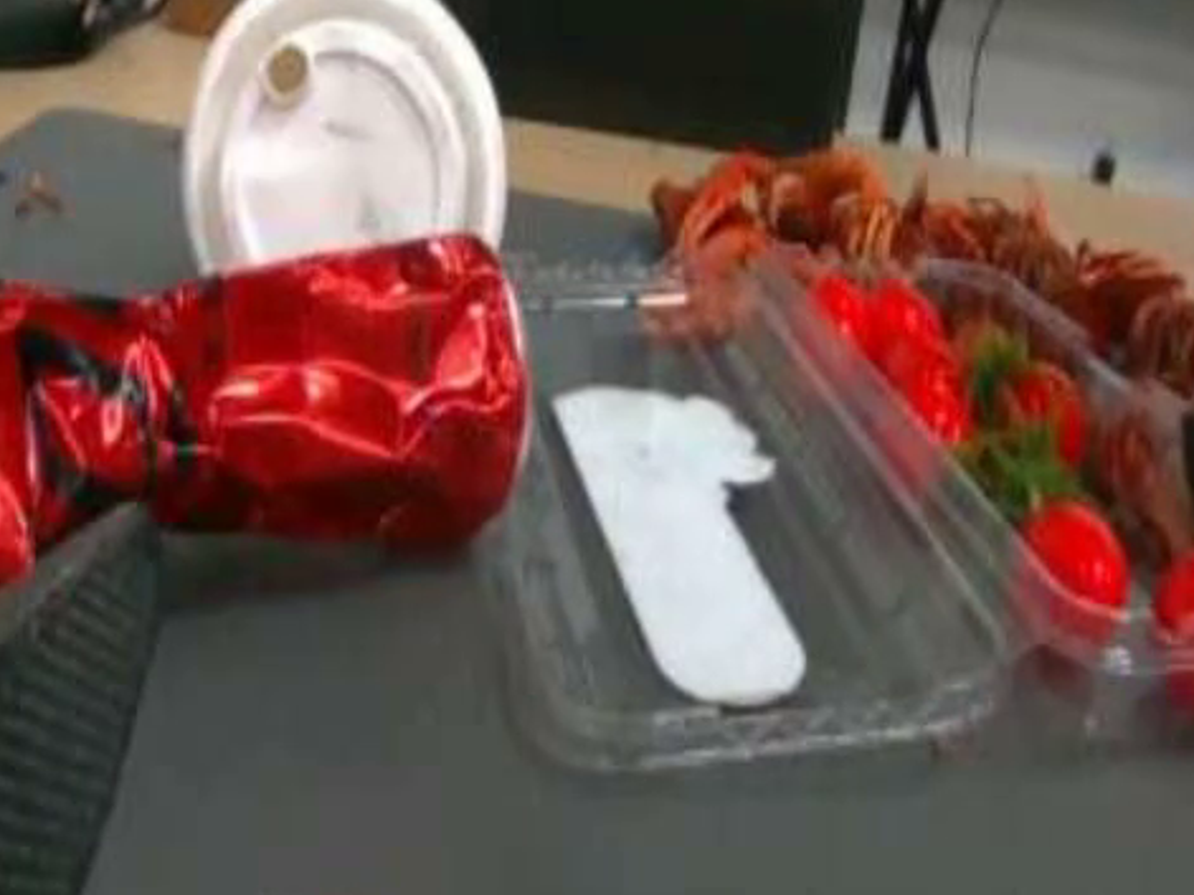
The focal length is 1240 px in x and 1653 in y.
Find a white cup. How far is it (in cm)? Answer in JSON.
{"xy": [343, 112], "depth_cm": 32.7}
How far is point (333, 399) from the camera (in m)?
0.25
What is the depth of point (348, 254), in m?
0.26
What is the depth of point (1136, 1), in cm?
267.3
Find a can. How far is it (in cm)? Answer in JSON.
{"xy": [183, 409], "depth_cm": 22.8}
